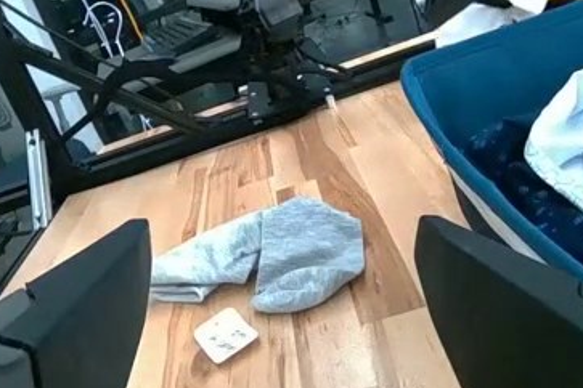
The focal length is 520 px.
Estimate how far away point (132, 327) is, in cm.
9.1
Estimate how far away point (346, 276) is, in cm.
37.7
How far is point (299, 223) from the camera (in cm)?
43.6
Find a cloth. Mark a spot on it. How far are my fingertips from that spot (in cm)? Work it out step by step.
Where the fingertips would meet: pixel (296, 236), depth ≈ 10.9 cm
Cloth: pixel (294, 241), depth ≈ 41.8 cm
Ahead = object depth − fingertip depth = 41.8 − 10.9 = 30.9 cm
Right of the fingertips ≈ 2.9 cm
Down from the fingertips ≈ 5.6 cm
Distance = √(ahead² + right² + down²) = √(30.9² + 2.9² + 5.6²) = 31.5 cm
